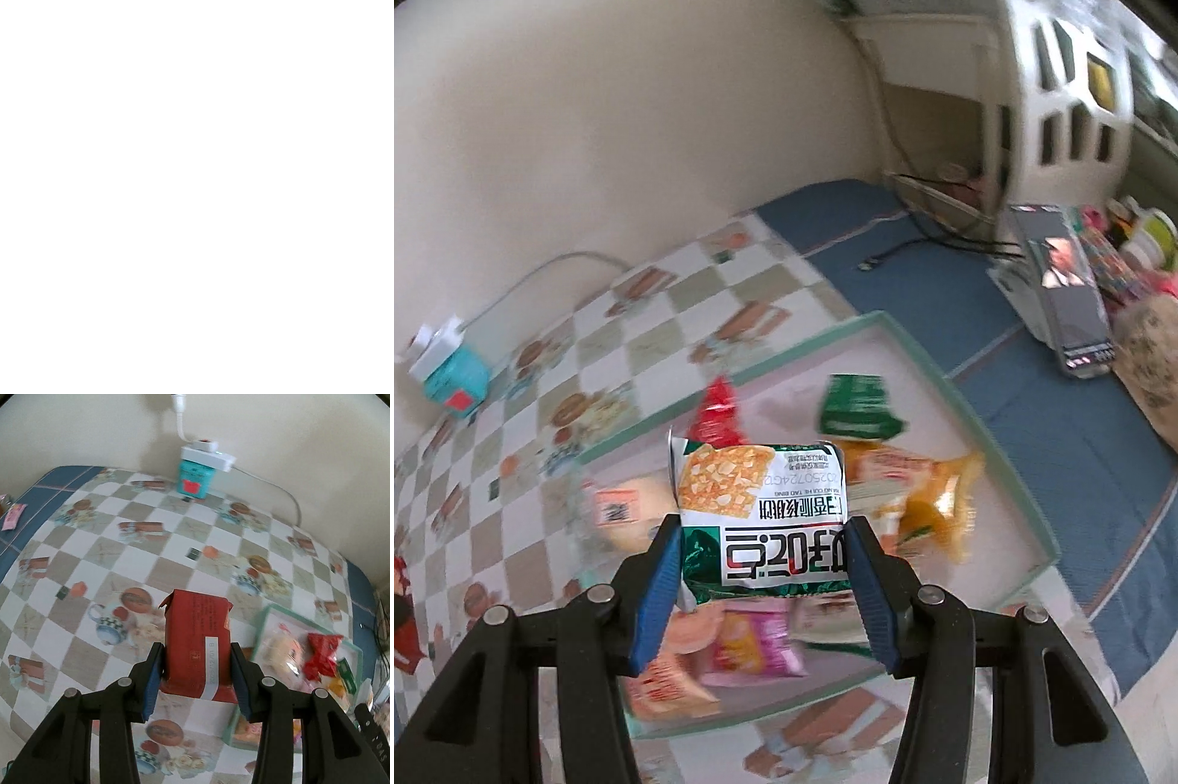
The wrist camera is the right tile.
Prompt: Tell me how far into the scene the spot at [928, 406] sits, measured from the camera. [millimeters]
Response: 269 mm

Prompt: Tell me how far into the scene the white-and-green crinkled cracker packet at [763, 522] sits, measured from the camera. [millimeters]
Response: 112 mm

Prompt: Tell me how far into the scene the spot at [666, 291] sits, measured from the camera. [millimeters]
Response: 437 mm

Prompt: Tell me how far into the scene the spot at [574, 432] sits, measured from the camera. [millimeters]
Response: 335 mm

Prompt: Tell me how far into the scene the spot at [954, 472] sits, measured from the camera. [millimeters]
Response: 200 mm

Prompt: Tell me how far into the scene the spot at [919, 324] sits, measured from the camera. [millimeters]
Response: 323 mm

